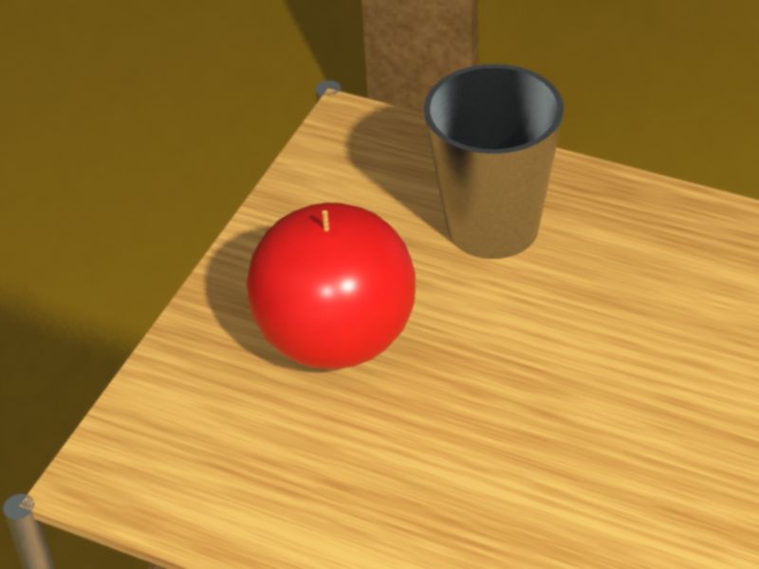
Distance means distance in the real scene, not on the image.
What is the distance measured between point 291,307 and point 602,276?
0.167 metres

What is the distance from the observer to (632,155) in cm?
269.1

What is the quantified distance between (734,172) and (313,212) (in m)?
1.974

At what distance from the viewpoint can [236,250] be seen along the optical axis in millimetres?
855

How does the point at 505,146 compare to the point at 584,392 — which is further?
the point at 505,146

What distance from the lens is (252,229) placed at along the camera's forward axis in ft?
2.840

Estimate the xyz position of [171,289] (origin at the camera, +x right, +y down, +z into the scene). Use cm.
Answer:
(-30.5, 0.8, 252.7)

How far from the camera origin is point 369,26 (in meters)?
2.499

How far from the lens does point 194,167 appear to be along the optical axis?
271.6 centimetres

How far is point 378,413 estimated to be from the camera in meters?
0.777

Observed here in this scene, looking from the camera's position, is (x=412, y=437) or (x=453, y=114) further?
(x=453, y=114)

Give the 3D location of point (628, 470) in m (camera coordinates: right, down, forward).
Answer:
(0.108, 0.081, 0.748)

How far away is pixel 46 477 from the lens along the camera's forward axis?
2.492 feet

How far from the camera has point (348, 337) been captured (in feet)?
2.479

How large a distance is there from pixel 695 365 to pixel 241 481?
0.214 metres

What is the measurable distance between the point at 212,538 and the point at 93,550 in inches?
59.77

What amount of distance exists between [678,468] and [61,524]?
268 mm

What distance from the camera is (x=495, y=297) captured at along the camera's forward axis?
825 mm

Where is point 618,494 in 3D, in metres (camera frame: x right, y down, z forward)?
(0.102, 0.090, 0.739)

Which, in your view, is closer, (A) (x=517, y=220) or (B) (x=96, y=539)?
(B) (x=96, y=539)

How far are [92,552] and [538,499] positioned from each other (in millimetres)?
1546
